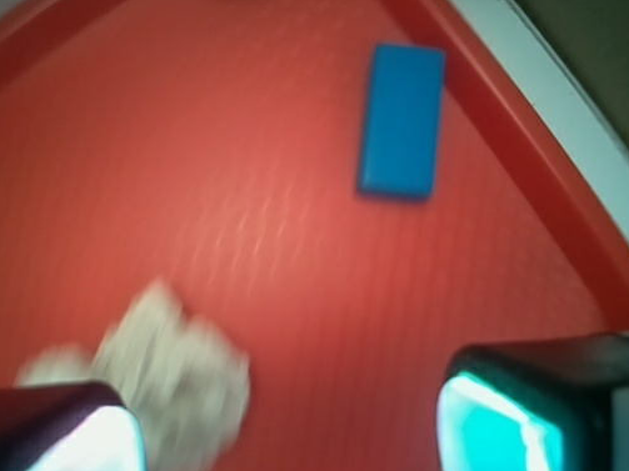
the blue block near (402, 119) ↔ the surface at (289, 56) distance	6.2 centimeters
